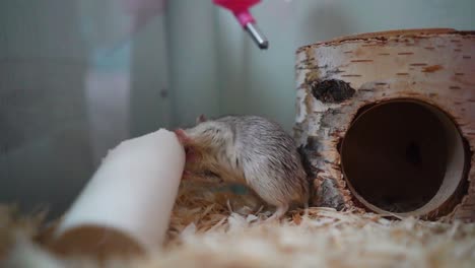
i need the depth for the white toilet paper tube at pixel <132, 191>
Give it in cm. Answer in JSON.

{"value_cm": 27.1}

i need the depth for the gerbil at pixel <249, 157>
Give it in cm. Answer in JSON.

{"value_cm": 34.7}

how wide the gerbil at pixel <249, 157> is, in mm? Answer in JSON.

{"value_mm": 42}

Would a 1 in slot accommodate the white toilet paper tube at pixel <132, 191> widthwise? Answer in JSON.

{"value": false}

